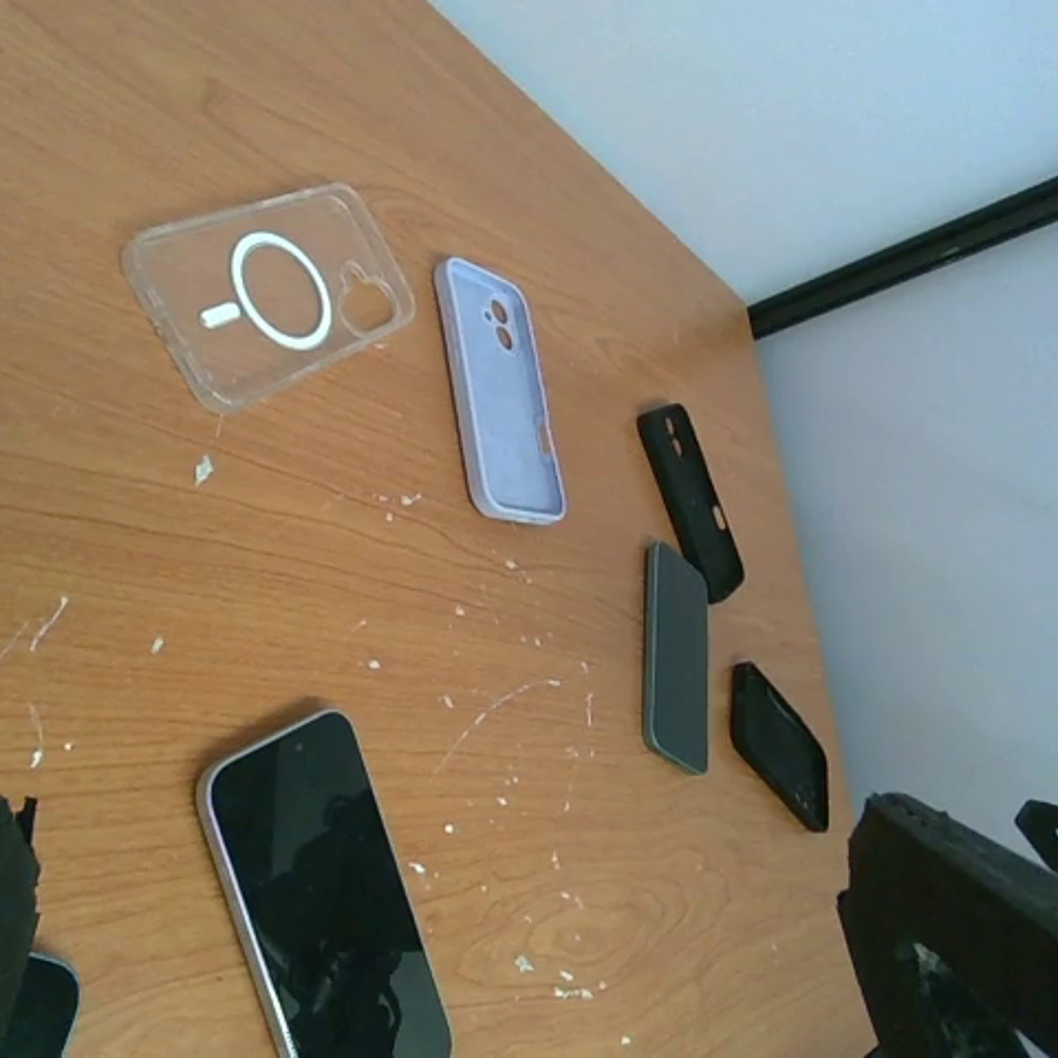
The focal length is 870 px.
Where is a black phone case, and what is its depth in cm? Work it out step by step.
Pixel: (664, 428)
Edges: (658, 408), (726, 596)
Size in pixels = sqrt((726 - 658)^2 + (596 - 408)^2) = 200 px
True size ≈ 15.1 cm
Distance from the camera = focal length * true size / size in pixels = 870 * 15.1 / 200 = 65.7 cm
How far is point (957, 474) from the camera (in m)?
0.801
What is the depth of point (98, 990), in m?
0.248
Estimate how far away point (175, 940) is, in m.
0.269
